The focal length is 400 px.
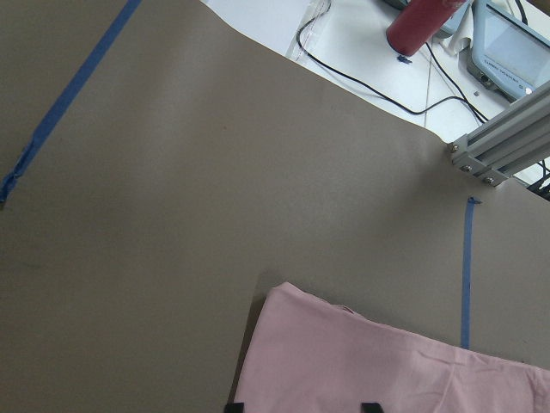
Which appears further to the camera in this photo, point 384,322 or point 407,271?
point 407,271

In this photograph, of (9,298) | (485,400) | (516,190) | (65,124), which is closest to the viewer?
(9,298)

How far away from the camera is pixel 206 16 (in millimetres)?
399

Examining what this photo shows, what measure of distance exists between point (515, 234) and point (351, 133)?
0.743 ft

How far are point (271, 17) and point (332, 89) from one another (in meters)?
0.227

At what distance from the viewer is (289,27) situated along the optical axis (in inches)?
23.31

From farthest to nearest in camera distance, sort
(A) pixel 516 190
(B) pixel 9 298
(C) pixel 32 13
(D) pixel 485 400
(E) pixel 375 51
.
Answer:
(E) pixel 375 51 → (A) pixel 516 190 → (D) pixel 485 400 → (C) pixel 32 13 → (B) pixel 9 298

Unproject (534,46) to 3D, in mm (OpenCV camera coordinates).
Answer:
(532, -333, 814)

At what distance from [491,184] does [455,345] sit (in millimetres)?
203

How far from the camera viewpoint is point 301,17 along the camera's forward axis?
61.2 cm

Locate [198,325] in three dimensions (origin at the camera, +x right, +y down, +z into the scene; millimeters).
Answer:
(-55, 84, 286)

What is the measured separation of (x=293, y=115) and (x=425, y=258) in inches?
7.53

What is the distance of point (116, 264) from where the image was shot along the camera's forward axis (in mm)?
281

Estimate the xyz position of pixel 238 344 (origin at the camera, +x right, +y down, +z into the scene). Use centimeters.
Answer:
(-2.7, 9.9, 29.3)

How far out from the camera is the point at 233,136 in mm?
359

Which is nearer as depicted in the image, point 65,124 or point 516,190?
point 65,124

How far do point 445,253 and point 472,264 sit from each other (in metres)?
0.035

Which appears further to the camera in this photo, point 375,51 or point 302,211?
point 375,51

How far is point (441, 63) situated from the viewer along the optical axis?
0.713 m

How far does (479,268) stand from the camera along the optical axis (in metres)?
0.414

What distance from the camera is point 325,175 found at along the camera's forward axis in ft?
1.256

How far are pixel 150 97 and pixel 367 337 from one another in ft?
0.895

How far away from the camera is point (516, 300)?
0.418m
